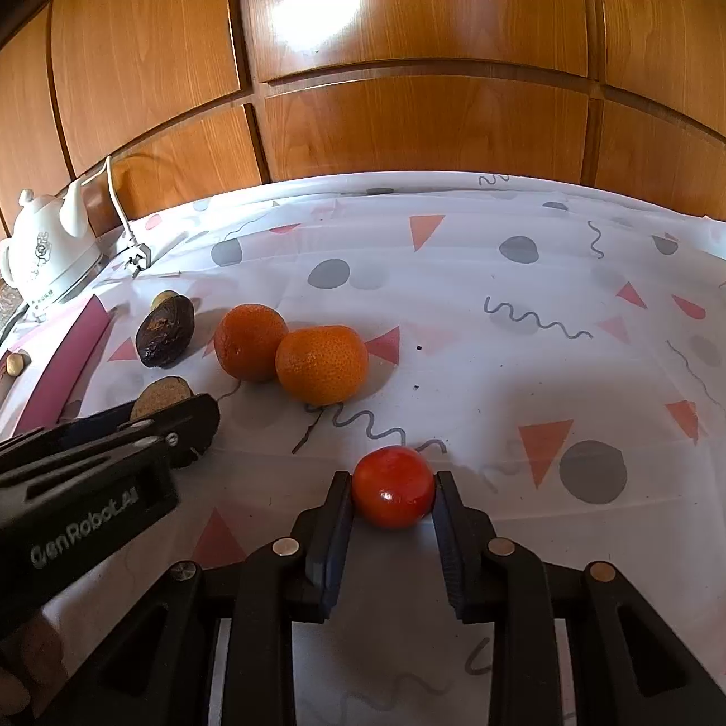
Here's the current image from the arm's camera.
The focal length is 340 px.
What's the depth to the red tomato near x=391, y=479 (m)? 0.105
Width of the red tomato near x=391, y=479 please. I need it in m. 0.027
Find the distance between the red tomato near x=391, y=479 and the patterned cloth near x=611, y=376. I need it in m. 0.131
